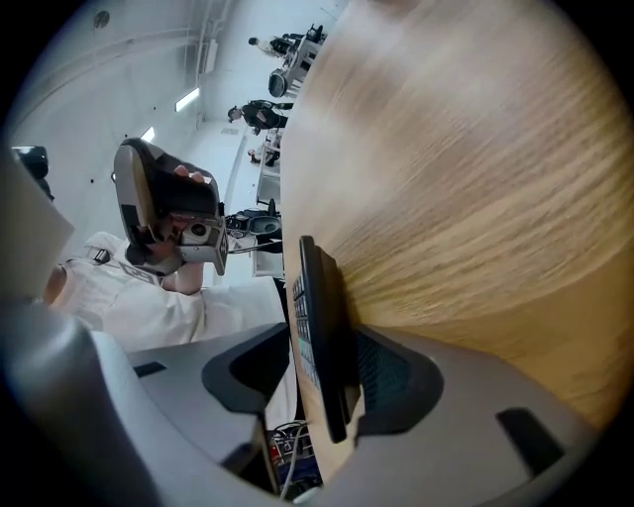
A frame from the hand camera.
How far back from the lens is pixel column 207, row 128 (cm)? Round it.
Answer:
about 284 centimetres
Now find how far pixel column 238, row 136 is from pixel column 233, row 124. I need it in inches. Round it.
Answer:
about 22 inches
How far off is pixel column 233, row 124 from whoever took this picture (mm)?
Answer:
about 3100 millimetres
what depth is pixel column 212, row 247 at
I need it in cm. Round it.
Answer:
about 16 centimetres
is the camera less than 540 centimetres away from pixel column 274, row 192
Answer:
yep
